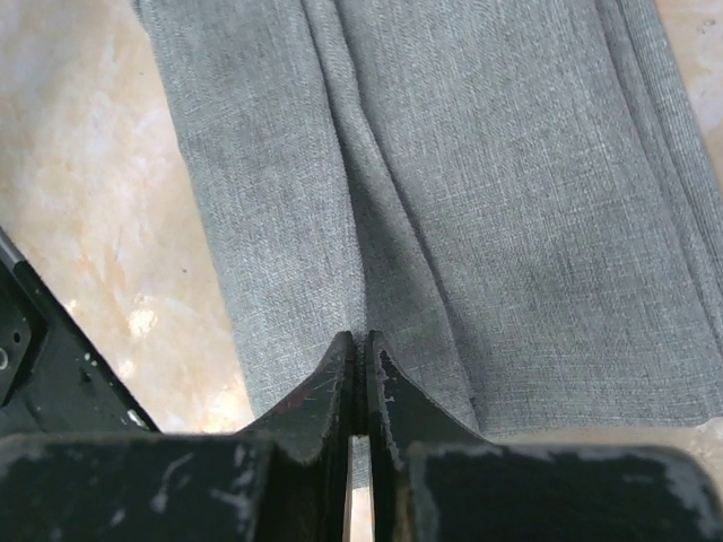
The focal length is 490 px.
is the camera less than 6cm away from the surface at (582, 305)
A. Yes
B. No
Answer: B
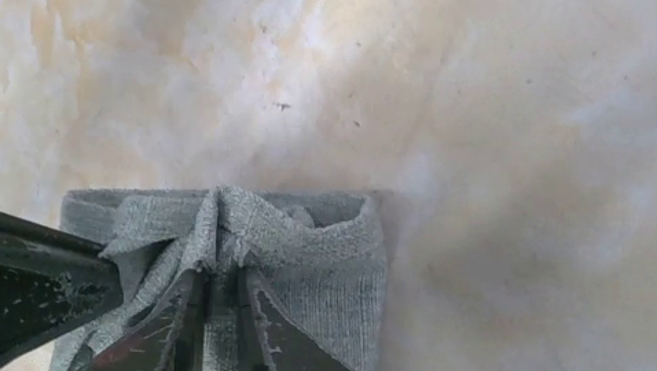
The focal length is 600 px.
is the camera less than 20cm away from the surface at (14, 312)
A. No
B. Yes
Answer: B
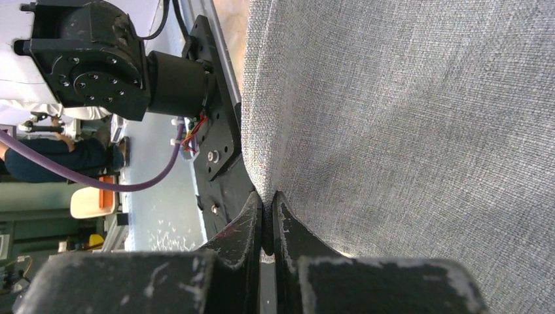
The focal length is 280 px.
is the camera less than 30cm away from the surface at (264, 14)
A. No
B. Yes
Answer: B
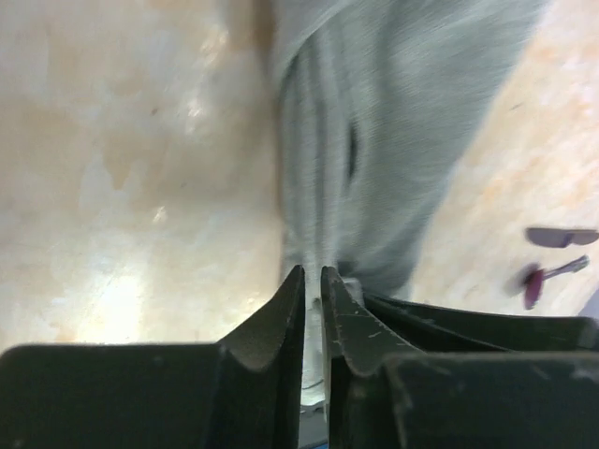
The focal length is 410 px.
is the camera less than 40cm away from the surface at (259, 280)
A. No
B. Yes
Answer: B
